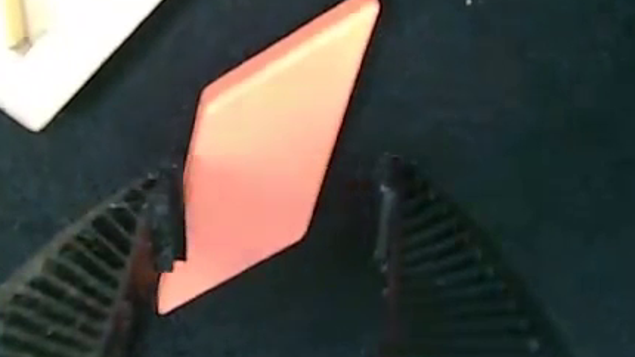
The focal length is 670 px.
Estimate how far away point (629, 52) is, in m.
0.13
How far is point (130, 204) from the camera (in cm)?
11.4
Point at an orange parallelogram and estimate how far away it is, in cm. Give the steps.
Position in the image: (272, 140)
Edges: (193, 128), (326, 172)
Apparent size = sqrt((326 - 193)^2 + (172 - 128)^2) = 140 px
Physical size: about 2.7 cm
Depth = focal length * physical size / apparent size = 670 * 2.7 / 140 = 12.9 cm
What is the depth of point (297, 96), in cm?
12.2
